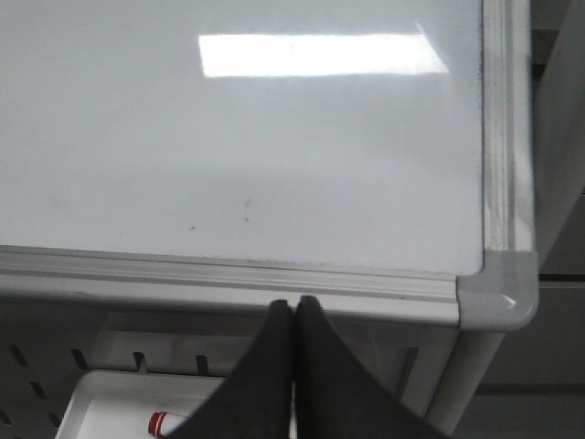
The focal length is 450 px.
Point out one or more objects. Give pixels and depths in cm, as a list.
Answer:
- white tray (119,406): 30.1 cm
- red cap (155,423): 28.8 cm
- whiteboard (274,146): 19.4 cm

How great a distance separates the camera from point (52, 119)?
197 millimetres

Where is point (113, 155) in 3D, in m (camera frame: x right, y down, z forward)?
(-0.079, -0.024, 0.194)

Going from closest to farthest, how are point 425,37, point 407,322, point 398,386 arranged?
point 407,322, point 425,37, point 398,386

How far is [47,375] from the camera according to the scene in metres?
0.312

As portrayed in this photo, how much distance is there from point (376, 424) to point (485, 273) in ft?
0.441

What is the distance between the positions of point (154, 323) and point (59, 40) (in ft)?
0.440

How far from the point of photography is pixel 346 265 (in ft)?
0.599

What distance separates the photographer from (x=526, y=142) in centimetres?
18.9

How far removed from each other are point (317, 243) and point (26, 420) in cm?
35.0

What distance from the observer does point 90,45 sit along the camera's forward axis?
204 mm

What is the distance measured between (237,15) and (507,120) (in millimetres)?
129

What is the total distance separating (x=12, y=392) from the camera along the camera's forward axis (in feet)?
1.118

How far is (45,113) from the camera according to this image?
19.8 cm

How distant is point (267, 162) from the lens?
0.633 ft

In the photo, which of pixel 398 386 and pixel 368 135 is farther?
pixel 398 386

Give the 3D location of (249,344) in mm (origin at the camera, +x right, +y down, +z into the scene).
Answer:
(-28, 80, 267)

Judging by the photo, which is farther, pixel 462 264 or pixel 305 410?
pixel 462 264
